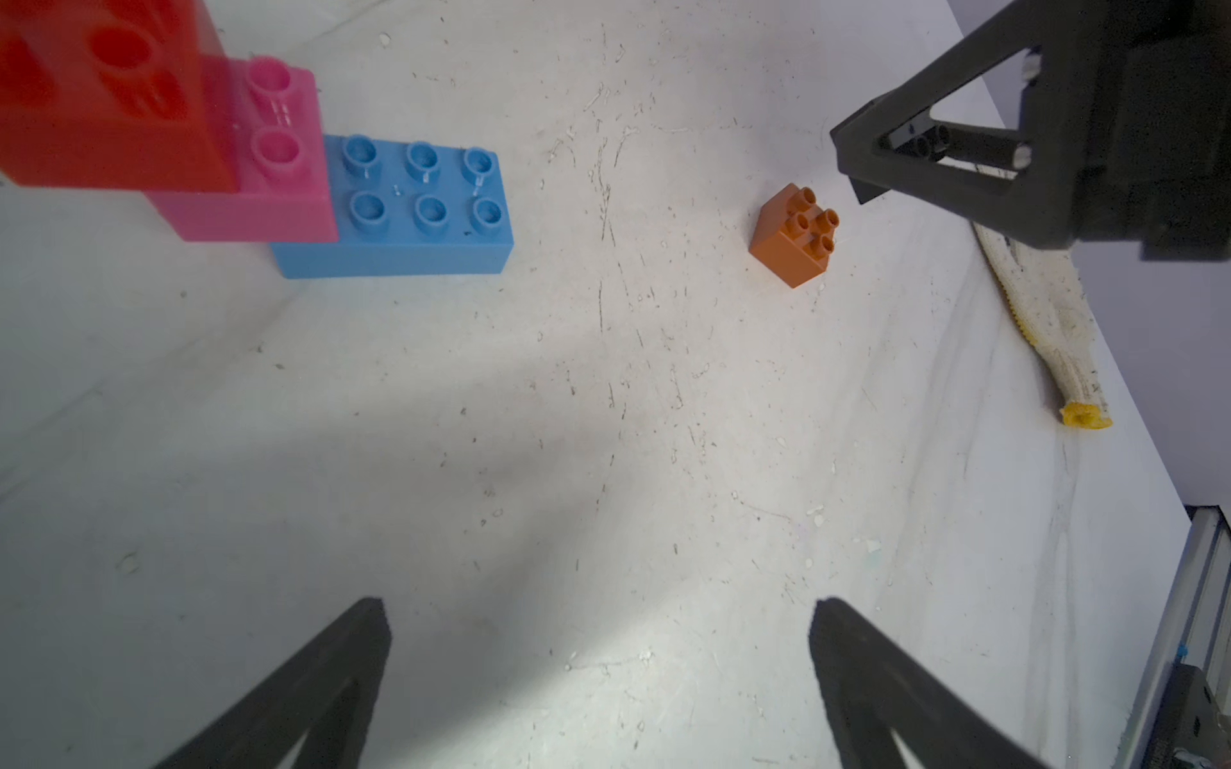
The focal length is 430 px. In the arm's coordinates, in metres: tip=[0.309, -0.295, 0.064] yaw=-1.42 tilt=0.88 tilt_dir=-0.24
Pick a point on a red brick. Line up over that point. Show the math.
Red brick: at (106, 100)
Where the gripper would land: (543, 597)
Gap right in the picture ≈ -0.094 m
Gap up in the picture ≈ 0.078 m
Picture right, in the arm's axes = (cos(yaw), sin(yaw)) = (cos(-1.42), sin(-1.42)) = (0.150, -0.989)
Picture up, in the arm's axes = (-sin(yaw), cos(yaw)) = (0.989, 0.150)
Move = gap right × picture right + gap up × picture up = -0.094 × (0.150, -0.989) + 0.078 × (0.989, 0.150) = (0.063, 0.105) m
New position = tip + move = (0.309, -0.295) + (0.063, 0.105) = (0.372, -0.190) m
Length of the move = √(0.063² + 0.105²) = 0.122 m
Lined up to begin with (within 0.02 m)? 0.122 ≥ 0.02, so no
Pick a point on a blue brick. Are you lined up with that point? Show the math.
Blue brick: at (413, 206)
Where the gripper would land: (543, 597)
Gap right in the picture ≈ -0.051 m
Gap up in the picture ≈ 0.102 m
Picture right, in the arm's axes = (cos(yaw), sin(yaw)) = (cos(-1.42), sin(-1.42)) = (0.150, -0.989)
Picture up, in the arm's axes = (-sin(yaw), cos(yaw)) = (0.989, 0.150)
Move = gap right × picture right + gap up × picture up = -0.051 × (0.150, -0.989) + 0.102 × (0.989, 0.150) = (0.093, 0.066) m
New position = tip + move = (0.309, -0.295) + (0.093, 0.066) = (0.402, -0.229) m
Length of the move = √(0.093² + 0.066²) = 0.114 m
Lined up (within 0.02 m)? 0.114 ≥ 0.02, so no
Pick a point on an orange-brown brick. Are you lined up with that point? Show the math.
Orange-brown brick: at (792, 237)
Where the gripper would land: (543, 597)
Gap right in the picture ≈ 0.106 m
Gap up in the picture ≈ 0.139 m
Picture right, in the arm's axes = (cos(yaw), sin(yaw)) = (cos(-1.42), sin(-1.42)) = (0.150, -0.989)
Picture up, in the arm's axes = (-sin(yaw), cos(yaw)) = (0.989, 0.150)
Move = gap right × picture right + gap up × picture up = 0.106 × (0.150, -0.989) + 0.139 × (0.989, 0.150) = (0.153, -0.084) m
New position = tip + move = (0.309, -0.295) + (0.153, -0.084) = (0.462, -0.379) m
Length of the move = √(0.153² + (-0.084)²) = 0.175 m
Lined up (within 0.02 m)? 0.175 ≥ 0.02, so no
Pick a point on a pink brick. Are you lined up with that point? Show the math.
Pink brick: at (266, 161)
Where the gripper would land: (543, 597)
Gap right in the picture ≈ -0.077 m
Gap up in the picture ≈ 0.085 m
Picture right, in the arm's axes = (cos(yaw), sin(yaw)) = (cos(-1.42), sin(-1.42)) = (0.150, -0.989)
Picture up, in the arm's axes = (-sin(yaw), cos(yaw)) = (0.989, 0.150)
Move = gap right × picture right + gap up × picture up = -0.077 × (0.150, -0.989) + 0.085 × (0.989, 0.150) = (0.073, 0.089) m
New position = tip + move = (0.309, -0.295) + (0.073, 0.089) = (0.382, -0.206) m
Length of the move = √(0.073² + 0.089²) = 0.115 m
Lined up (within 0.02 m)? 0.115 ≥ 0.02, so no
